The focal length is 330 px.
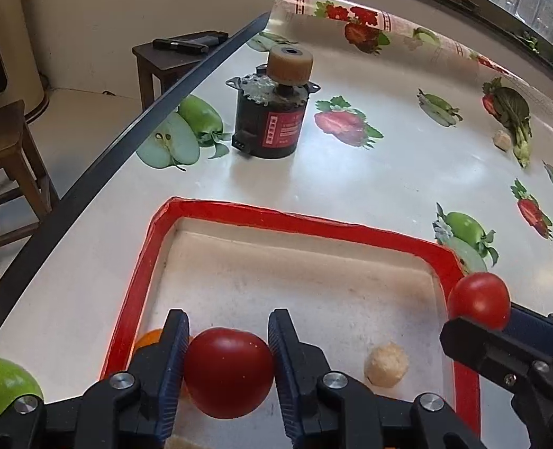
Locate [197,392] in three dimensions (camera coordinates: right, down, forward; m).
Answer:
(-0.025, 0.056, 0.096)

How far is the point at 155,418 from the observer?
0.217 ft

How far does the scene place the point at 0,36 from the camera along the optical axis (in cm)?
92.6

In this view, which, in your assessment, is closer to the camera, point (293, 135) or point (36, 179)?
point (293, 135)

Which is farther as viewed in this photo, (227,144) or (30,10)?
(30,10)

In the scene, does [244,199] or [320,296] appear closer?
[320,296]

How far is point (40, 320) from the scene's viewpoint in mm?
140

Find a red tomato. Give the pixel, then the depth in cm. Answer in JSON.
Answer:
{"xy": [228, 372], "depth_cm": 9.4}

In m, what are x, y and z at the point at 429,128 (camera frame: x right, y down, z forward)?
(0.197, -0.120, 0.368)

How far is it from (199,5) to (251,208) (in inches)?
52.17

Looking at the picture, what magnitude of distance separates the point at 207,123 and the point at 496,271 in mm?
292

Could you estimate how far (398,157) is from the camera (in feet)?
1.026

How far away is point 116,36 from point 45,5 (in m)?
0.496

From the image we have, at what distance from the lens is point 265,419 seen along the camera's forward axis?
0.150 m

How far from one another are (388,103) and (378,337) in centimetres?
30.5

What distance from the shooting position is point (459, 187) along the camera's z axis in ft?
1.005

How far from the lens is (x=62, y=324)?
0.146m

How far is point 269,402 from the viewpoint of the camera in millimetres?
156
